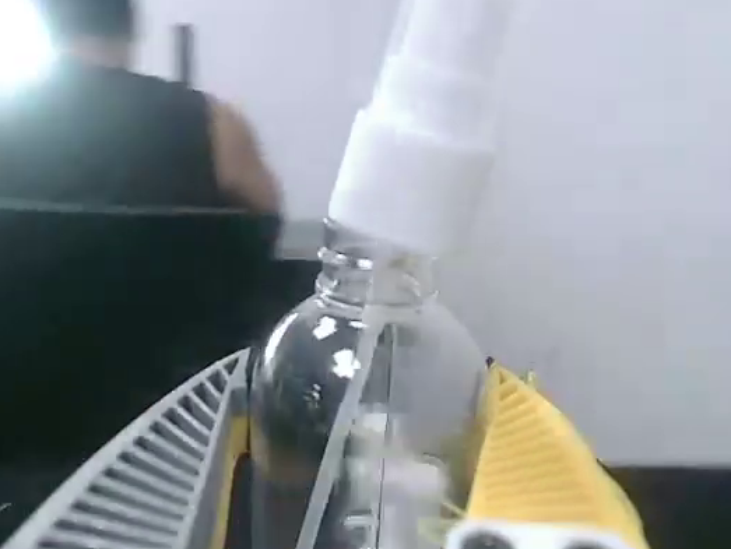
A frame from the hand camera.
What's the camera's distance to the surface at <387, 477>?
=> Somewhere near 10.8 cm.
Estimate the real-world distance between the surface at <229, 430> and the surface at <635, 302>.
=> About 104.4 cm, straight-line.
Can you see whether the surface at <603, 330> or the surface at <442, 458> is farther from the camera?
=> I'd go with the surface at <603, 330>.
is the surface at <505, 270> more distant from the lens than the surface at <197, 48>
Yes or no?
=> no
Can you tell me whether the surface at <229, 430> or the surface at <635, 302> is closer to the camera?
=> The nearer one is the surface at <229, 430>.
